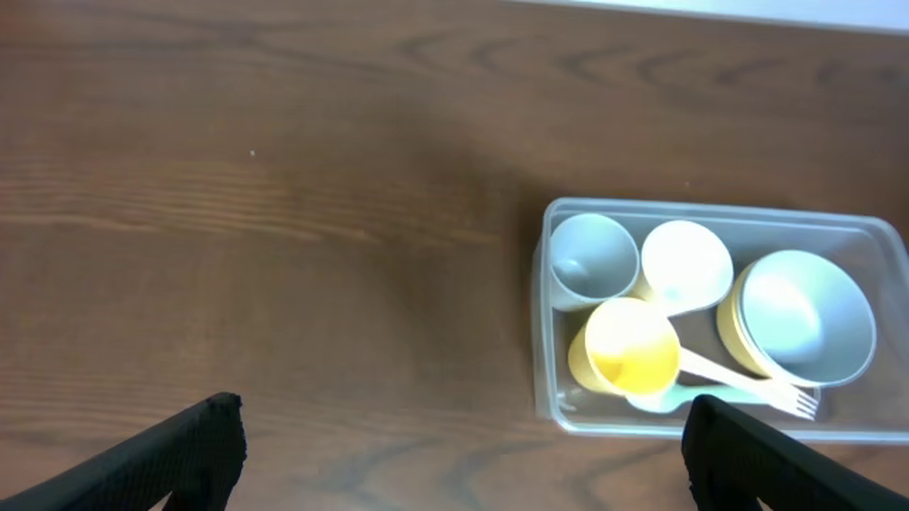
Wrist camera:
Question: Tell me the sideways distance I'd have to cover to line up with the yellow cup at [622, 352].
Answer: Looks like 140mm to the right.

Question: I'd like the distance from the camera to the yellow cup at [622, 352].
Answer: Approximately 391mm.

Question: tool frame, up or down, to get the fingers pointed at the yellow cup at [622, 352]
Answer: Shift down.

